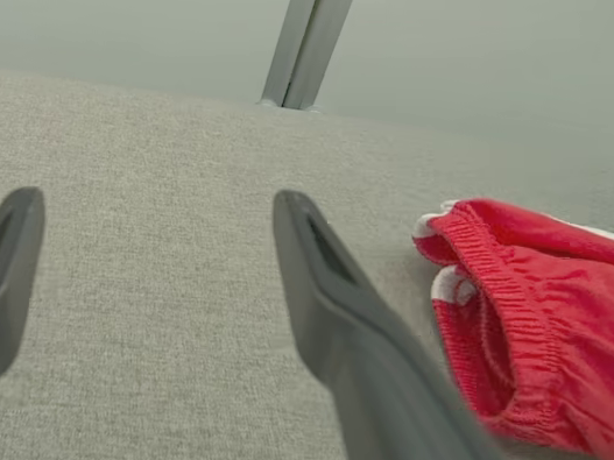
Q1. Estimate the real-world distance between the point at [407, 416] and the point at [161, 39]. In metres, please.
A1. Estimated: 0.705 m.

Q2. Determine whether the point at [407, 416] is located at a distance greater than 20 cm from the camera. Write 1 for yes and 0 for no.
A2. 0

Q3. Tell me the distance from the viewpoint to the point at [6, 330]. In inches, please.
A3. About 3.0 in from the camera.

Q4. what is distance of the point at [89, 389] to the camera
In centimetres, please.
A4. It's roughly 21.0 cm from the lens.

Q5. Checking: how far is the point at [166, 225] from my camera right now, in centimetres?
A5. 29.3 cm, roughly.

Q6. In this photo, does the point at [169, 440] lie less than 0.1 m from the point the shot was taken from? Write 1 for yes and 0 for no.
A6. 0

